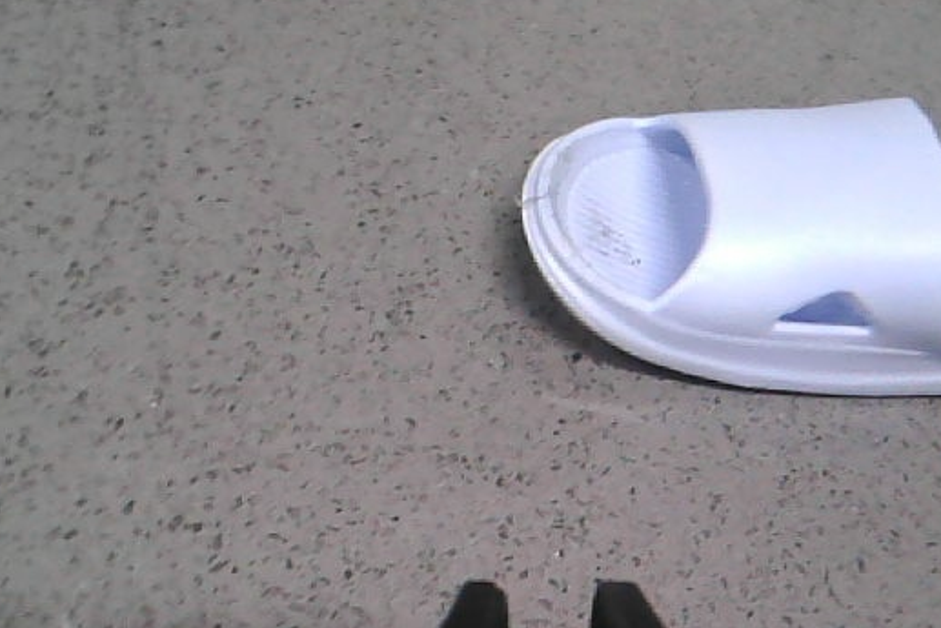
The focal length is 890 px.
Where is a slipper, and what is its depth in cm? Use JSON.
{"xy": [790, 250], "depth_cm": 25.2}
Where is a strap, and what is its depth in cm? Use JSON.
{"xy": [830, 199], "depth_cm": 25.9}
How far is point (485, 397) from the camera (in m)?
0.252
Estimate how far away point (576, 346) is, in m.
0.271
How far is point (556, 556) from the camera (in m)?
0.232
